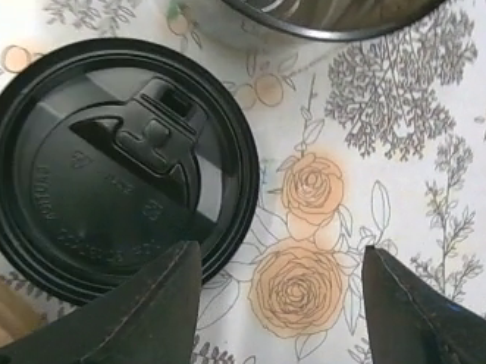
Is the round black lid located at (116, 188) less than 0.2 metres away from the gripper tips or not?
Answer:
Yes
